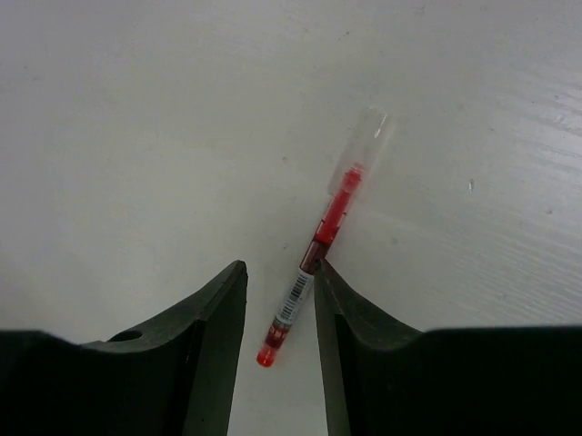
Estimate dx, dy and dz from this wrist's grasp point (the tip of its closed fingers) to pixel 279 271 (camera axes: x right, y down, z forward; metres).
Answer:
(-0.002, 0.008, 0.043)

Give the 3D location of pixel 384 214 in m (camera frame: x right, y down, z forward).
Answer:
(0.042, -0.003, 0.167)

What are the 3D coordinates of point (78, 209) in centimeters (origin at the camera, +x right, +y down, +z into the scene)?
(-16.0, -0.8, 26.6)

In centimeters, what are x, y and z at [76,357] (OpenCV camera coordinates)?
(-2.4, 1.5, 3.9)

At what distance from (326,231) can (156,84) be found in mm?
149

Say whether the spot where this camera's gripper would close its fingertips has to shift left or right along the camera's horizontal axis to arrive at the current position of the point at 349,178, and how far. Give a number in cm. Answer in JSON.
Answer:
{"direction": "right", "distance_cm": 3.2}

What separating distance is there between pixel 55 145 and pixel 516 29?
307 millimetres

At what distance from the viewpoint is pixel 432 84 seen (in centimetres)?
15.7

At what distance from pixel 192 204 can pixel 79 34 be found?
16.7 cm

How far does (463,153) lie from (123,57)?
0.22m

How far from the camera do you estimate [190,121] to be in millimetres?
217

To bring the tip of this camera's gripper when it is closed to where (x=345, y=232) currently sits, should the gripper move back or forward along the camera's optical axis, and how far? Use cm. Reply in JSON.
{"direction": "forward", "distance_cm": 2.6}

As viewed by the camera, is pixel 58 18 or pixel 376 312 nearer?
pixel 376 312

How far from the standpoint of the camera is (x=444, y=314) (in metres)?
0.16

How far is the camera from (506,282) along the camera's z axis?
0.478ft

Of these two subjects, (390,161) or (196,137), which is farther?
(196,137)

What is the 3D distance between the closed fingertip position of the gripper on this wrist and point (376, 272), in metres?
0.05

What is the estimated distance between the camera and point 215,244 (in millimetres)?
210

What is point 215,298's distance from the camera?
0.328 ft

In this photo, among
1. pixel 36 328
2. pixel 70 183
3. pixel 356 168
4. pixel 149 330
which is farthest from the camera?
pixel 36 328

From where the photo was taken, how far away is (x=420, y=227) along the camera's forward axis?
160mm

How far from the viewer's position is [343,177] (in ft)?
0.57

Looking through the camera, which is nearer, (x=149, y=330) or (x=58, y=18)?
(x=149, y=330)

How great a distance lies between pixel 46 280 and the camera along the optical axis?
0.939 feet

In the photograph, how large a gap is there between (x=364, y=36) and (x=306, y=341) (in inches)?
6.03

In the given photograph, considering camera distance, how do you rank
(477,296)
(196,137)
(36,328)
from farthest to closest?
1. (36,328)
2. (196,137)
3. (477,296)

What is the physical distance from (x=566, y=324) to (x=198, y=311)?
0.14m
